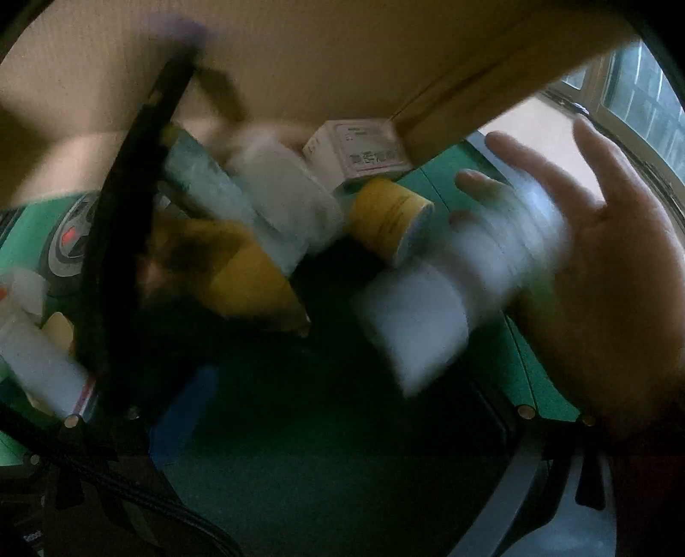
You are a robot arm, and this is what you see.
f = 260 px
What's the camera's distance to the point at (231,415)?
roughly 10.8 centimetres
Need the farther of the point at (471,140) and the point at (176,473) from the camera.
the point at (471,140)
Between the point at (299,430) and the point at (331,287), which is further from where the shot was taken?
the point at (331,287)
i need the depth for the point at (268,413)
roughly 11.0 centimetres
